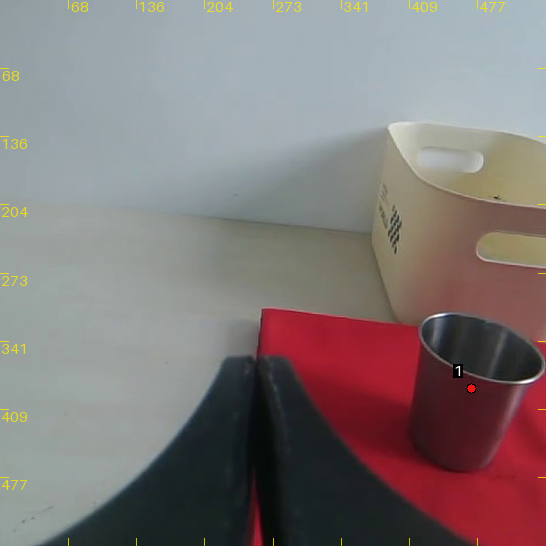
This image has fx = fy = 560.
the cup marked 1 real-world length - 99 mm
